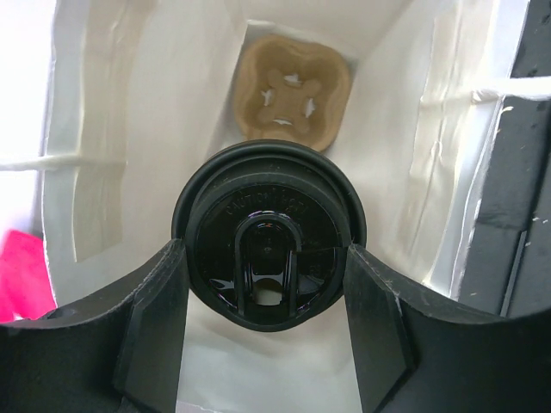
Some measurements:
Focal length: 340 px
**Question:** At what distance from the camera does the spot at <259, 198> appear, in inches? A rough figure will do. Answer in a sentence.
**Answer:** Relative to the camera, the spot at <259, 198> sits at a depth of 5 in.

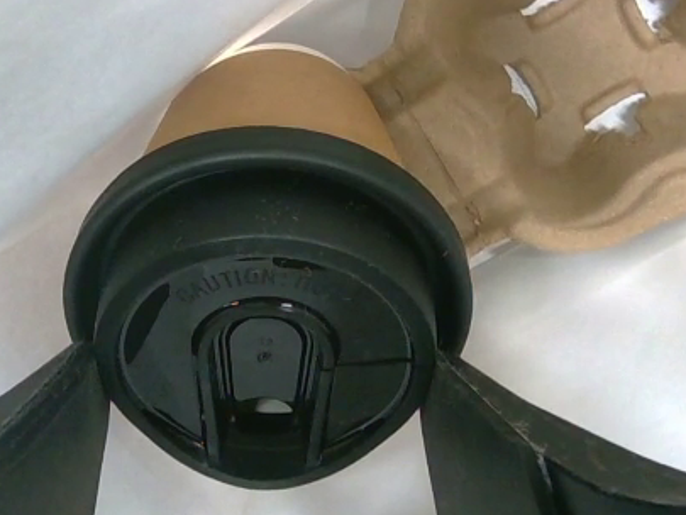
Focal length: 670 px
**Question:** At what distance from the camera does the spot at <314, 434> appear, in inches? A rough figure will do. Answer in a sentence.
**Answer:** Relative to the camera, the spot at <314, 434> sits at a depth of 6 in.

